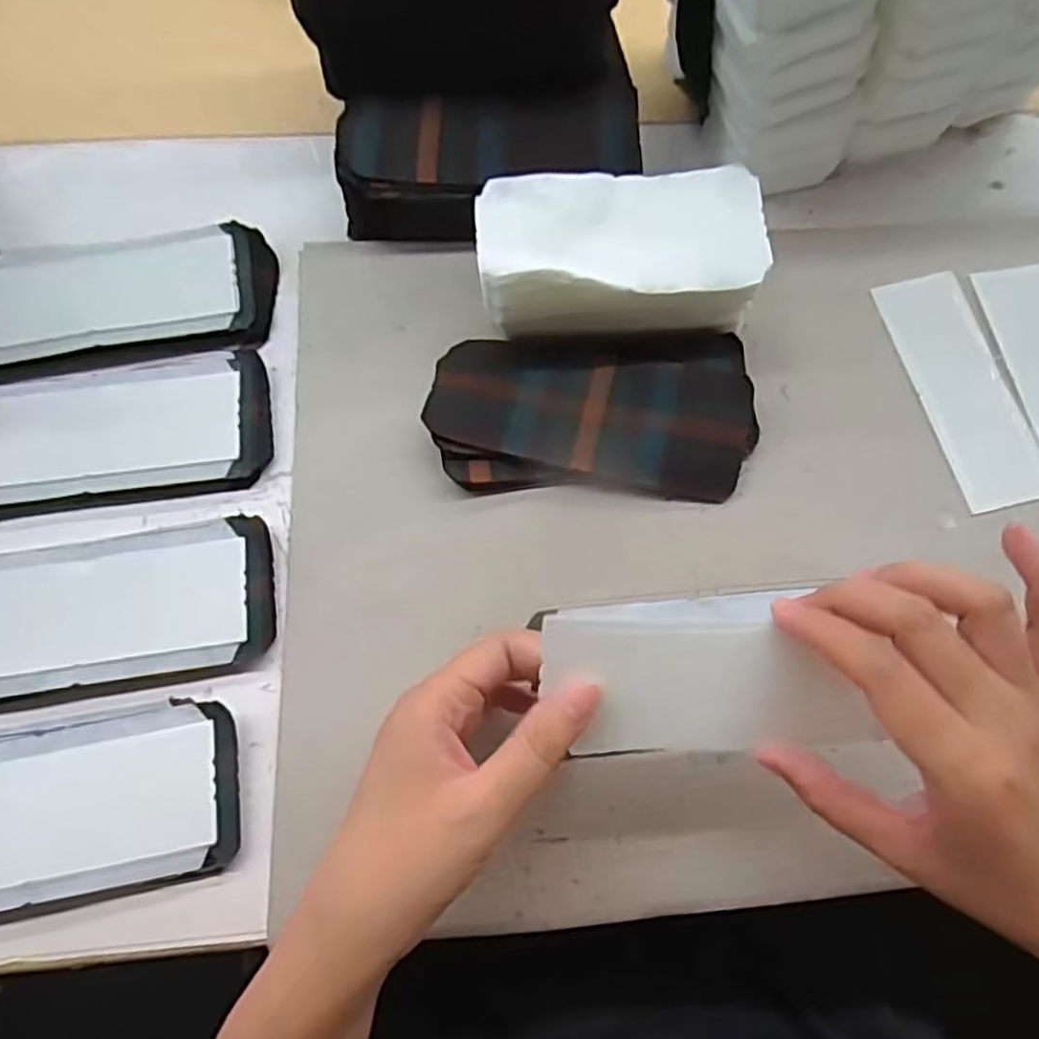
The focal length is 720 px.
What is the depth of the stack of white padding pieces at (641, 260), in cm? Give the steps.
Edge pixels: (475, 260), (771, 247)
Actual span ≈ 16.0 cm
Apparent span = √((771 - 475)² + (260 - 247)²) = 296 px
Depth = focal length × actual span / apparent span = 720 × 16.0 / 296 = 38.9 cm
